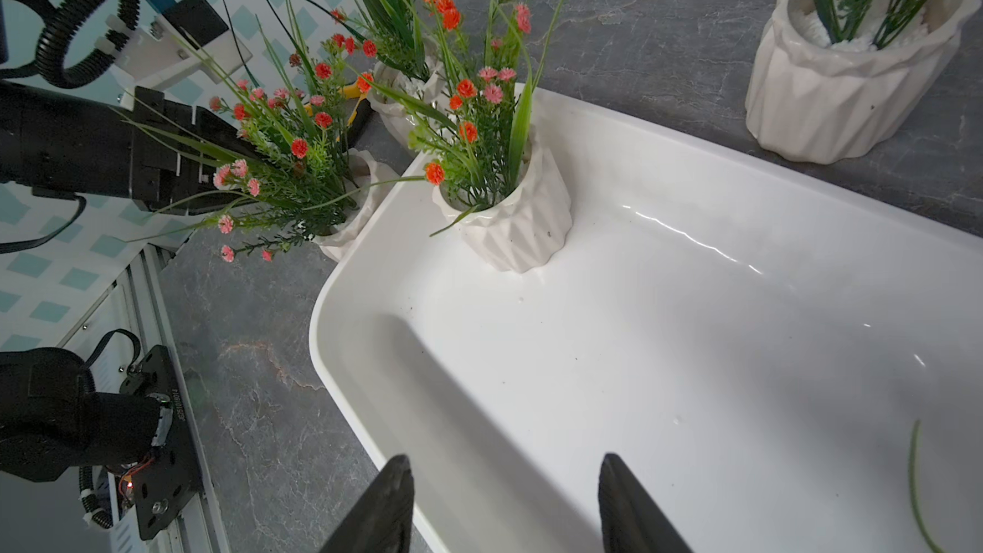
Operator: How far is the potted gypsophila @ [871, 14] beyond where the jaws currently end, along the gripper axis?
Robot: About 6.9 in.
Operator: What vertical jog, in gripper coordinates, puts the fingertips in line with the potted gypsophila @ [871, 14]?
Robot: 4.5 in up.
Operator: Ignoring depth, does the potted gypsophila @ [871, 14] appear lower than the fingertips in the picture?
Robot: No.
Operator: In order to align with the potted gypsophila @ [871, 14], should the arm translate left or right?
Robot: Right.
